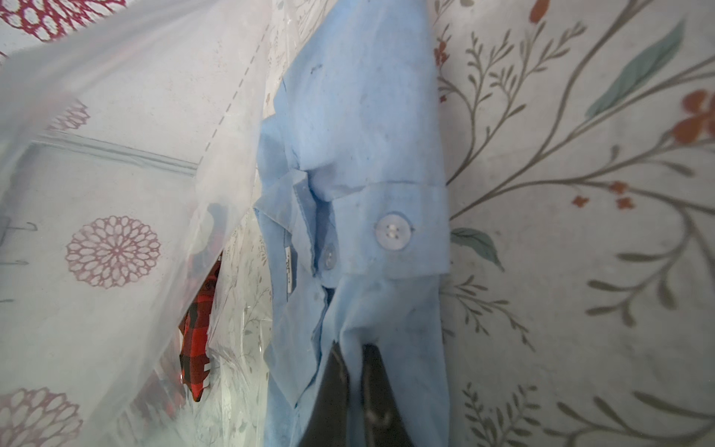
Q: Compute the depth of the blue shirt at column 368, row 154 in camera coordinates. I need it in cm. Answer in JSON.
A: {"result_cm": 10.9}
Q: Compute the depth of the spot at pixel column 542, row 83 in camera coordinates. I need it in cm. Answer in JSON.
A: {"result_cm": 10.1}
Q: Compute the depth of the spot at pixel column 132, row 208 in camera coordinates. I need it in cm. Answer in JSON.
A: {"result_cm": 67.3}
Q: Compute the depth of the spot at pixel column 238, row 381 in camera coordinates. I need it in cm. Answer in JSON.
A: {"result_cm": 32.6}
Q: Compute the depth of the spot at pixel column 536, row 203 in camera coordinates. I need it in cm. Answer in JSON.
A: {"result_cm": 9.8}
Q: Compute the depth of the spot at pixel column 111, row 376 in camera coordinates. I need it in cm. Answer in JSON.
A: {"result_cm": 56.1}
